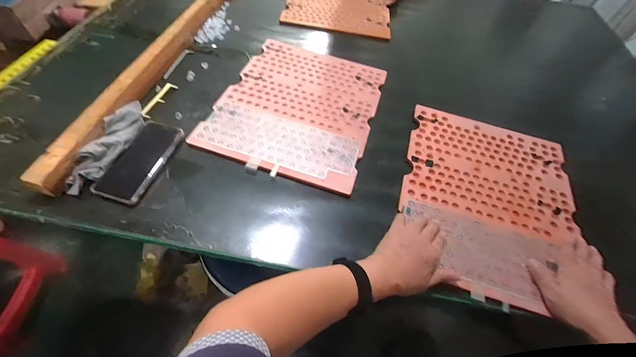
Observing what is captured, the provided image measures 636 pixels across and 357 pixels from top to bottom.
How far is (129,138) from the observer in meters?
0.53

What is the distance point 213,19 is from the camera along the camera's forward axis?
2.598ft

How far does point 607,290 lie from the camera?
0.42 m

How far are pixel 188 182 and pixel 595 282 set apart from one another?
633mm

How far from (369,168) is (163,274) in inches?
32.78

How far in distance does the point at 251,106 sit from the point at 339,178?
247mm

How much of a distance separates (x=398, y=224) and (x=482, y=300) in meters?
0.16

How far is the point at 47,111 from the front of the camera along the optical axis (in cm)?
57.8

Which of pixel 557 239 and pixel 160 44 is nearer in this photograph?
pixel 557 239

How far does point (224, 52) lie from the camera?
0.72m

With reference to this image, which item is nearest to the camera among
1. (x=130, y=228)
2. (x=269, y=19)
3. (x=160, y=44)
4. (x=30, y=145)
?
(x=130, y=228)

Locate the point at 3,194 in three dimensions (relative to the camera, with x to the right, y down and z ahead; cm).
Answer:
(-48.5, 2.5, 46.7)

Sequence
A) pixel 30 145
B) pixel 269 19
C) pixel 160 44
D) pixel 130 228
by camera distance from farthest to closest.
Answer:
pixel 269 19 → pixel 160 44 → pixel 30 145 → pixel 130 228

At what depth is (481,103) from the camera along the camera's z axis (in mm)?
1066

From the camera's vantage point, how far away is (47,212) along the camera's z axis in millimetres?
456

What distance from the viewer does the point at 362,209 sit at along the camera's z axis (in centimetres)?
51.3

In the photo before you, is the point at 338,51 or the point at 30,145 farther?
the point at 338,51

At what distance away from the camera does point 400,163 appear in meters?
0.57

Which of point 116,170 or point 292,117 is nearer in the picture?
point 116,170

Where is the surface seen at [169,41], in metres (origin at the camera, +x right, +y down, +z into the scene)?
(-0.324, -0.299, 0.660)

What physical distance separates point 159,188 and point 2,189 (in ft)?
0.77

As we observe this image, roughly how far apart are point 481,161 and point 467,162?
0.092ft

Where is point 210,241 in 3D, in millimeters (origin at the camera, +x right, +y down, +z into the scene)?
(-163, 96, 461)
